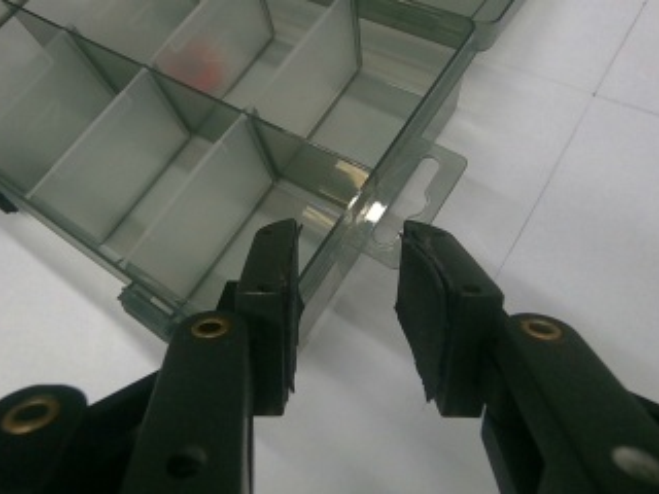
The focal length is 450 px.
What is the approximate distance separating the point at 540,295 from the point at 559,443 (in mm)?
109

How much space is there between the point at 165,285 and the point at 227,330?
0.297 feet

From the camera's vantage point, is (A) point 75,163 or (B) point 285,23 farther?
(B) point 285,23

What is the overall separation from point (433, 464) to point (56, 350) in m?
0.142

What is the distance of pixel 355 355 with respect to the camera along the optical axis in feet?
0.499

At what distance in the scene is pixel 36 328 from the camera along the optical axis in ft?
0.566

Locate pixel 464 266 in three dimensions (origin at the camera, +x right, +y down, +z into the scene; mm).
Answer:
(25, 4, 83)

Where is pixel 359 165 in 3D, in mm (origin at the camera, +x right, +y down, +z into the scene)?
(9, -24, 132)

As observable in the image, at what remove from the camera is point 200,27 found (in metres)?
0.173

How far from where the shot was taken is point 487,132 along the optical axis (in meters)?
0.178

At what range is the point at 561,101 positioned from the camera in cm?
17.9

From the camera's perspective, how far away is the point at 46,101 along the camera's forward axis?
7.15 inches

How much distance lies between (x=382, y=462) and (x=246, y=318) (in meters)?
0.090

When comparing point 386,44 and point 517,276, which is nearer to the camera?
point 517,276

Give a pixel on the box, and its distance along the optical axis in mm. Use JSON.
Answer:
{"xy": [188, 153], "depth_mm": 193}

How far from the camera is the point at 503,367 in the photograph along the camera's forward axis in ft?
0.226

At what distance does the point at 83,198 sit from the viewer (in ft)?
0.533

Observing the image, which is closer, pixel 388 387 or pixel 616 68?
pixel 388 387
